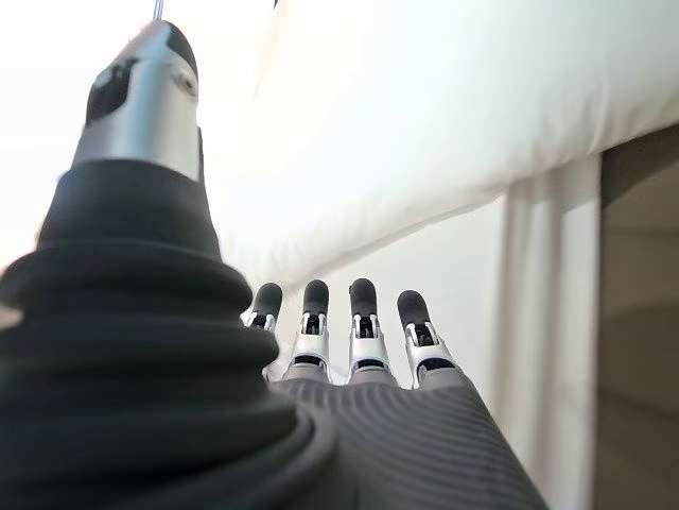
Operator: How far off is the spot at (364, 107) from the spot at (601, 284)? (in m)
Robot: Approx. 0.379 meters.
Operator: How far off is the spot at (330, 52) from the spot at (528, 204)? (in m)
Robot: Approx. 0.413 meters.
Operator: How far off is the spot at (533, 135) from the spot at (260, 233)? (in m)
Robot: Approx. 0.586 meters.
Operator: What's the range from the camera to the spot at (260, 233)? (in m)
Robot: Approx. 0.806 meters.
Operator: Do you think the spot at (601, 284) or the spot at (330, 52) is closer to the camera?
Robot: The spot at (601, 284).
